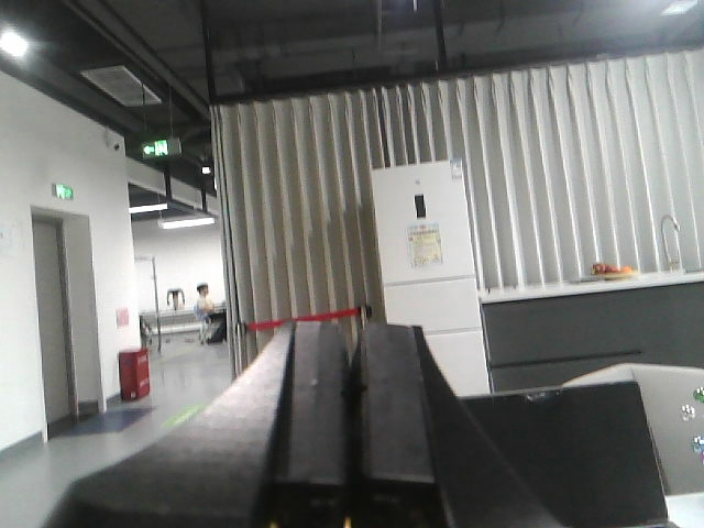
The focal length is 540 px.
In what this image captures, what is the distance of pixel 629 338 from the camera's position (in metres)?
3.456

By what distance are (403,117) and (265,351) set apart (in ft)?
13.560

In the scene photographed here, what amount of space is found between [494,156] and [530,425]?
11.321ft

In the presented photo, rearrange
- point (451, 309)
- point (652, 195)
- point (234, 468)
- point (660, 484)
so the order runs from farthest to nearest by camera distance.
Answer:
point (652, 195) → point (451, 309) → point (660, 484) → point (234, 468)

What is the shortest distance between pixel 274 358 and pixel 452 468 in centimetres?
3.7

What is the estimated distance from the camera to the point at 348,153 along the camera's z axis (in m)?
4.128

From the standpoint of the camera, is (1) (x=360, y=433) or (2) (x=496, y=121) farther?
(2) (x=496, y=121)

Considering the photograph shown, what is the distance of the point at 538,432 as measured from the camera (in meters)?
0.831

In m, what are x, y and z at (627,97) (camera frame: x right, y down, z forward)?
(2.017, -1.044, 3.997)

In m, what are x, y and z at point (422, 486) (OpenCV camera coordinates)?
(0.009, 0.032, 0.070)

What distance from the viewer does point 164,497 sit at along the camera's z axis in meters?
0.065

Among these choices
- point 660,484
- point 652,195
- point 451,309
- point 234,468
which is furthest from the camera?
point 652,195

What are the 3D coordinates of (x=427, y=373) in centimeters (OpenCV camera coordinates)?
(1.3, 2.3, 9.5)

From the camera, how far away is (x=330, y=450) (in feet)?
0.252

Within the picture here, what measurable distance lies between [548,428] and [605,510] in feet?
0.454

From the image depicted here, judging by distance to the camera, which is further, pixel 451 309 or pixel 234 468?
pixel 451 309

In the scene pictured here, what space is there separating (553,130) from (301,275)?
7.155ft

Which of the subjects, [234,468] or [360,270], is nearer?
[234,468]

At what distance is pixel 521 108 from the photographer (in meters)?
4.057

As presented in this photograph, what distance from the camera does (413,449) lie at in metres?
0.076

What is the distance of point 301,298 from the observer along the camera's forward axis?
4.141 metres

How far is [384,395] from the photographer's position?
0.088m
